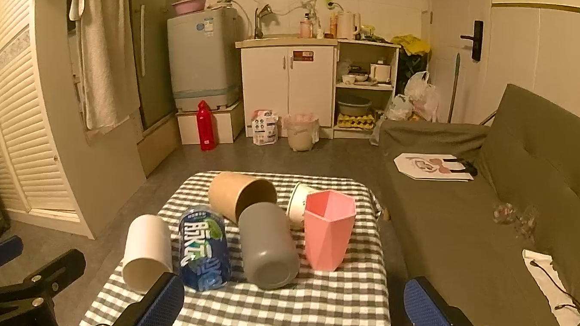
Input: To line the white cup at pixel (148, 241) up vertically with the pink hexagonal cup at pixel (330, 210) in the picture, must the white cup at pixel (148, 241) slide to the left?
Output: No
Input: Suppose the pink hexagonal cup at pixel (330, 210) is centered in the frame; which way should the camera turn to center the white cup at pixel (148, 241) instead, left or right?
Output: Left
